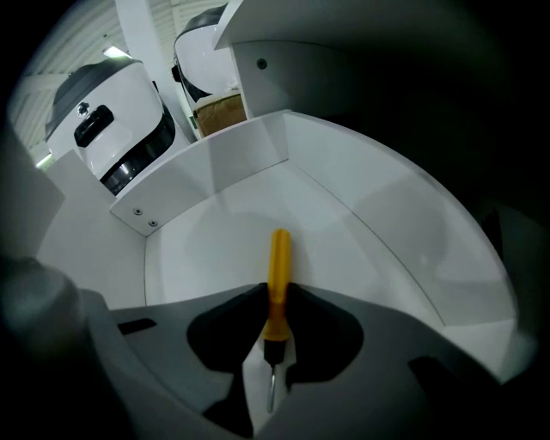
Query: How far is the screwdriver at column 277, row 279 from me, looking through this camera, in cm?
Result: Maybe 10.5 cm.
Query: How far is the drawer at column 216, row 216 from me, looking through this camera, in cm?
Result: Maybe 16.2 cm.
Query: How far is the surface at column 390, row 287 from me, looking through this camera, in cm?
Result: Maybe 9.1 cm.
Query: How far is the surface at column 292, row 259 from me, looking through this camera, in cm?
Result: Maybe 12.1 cm.
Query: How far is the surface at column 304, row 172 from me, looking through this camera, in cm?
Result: Maybe 18.5 cm.
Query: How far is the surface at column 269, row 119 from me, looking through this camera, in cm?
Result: Maybe 14.9 cm.
